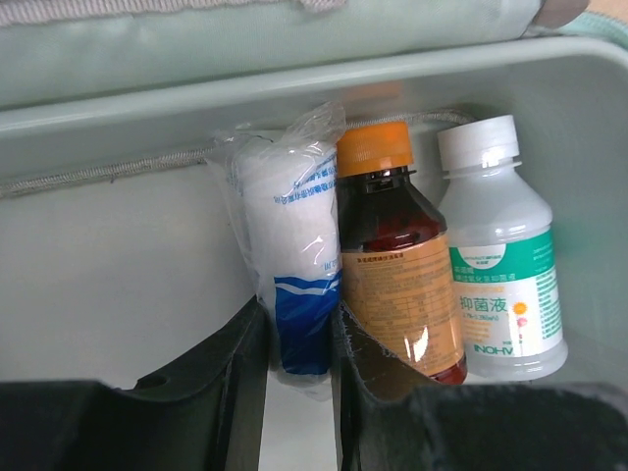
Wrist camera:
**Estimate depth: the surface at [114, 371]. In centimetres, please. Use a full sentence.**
The scene depth at the surface at [114, 371] is 15.0 centimetres.

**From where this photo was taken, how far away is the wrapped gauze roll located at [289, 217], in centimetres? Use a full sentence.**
The wrapped gauze roll located at [289, 217] sits 11.3 centimetres from the camera.

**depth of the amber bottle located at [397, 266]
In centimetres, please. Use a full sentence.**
From the look of it, the amber bottle located at [397, 266] is 12.6 centimetres from the camera.

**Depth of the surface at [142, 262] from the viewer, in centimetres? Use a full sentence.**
The range from the camera to the surface at [142, 262] is 14.7 centimetres.

